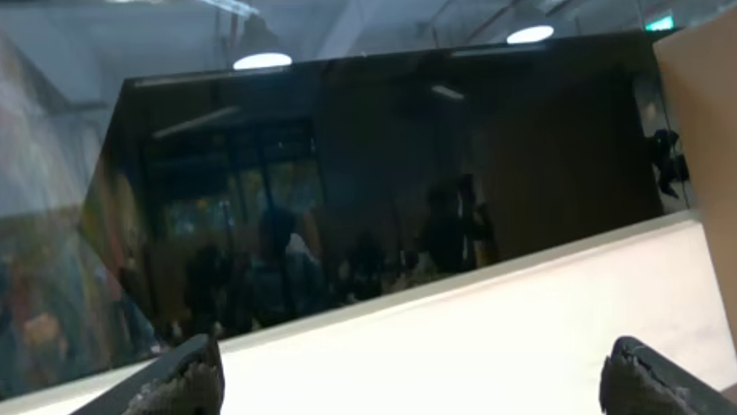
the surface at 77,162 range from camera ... 79.7 cm
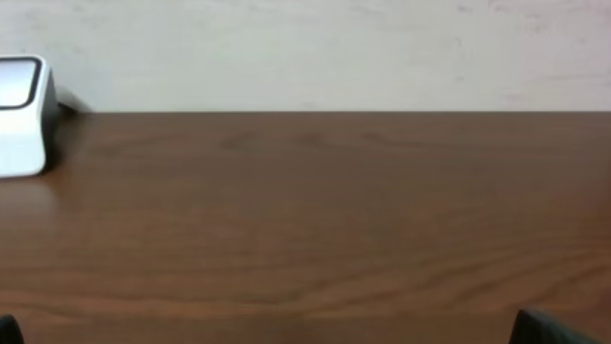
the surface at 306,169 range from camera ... 48.6 cm
